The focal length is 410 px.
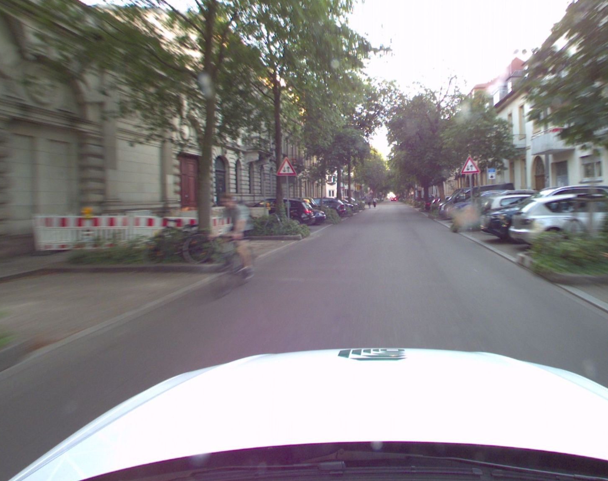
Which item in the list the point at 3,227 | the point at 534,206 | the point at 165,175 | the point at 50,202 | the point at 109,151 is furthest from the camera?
the point at 165,175

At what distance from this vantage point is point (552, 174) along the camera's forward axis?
71.8ft

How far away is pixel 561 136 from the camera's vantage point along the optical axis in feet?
22.6

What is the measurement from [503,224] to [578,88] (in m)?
5.86

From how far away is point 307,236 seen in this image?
57.8 feet

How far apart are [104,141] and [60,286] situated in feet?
26.9

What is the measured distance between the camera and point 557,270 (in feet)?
21.9

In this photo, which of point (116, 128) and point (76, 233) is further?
point (116, 128)

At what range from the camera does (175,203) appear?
19514 millimetres

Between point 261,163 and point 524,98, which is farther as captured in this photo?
point 261,163

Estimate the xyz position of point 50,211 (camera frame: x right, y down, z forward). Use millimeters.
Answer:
(-7642, -993, 13979)

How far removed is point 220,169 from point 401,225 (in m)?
11.7

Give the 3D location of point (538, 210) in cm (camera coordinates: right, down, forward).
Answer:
(610, -75, 970)

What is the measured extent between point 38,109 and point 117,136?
3391 millimetres

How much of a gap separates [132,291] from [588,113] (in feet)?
28.5

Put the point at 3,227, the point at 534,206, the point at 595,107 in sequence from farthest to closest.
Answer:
the point at 3,227
the point at 534,206
the point at 595,107

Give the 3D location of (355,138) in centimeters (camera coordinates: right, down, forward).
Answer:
(342, -635, 2490)

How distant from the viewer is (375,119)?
3619 cm

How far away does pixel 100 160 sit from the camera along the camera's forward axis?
15212mm

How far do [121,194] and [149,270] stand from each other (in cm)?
788

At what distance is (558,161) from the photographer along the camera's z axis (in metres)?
21.0

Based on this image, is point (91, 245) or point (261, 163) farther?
point (261, 163)

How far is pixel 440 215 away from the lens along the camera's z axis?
2680cm
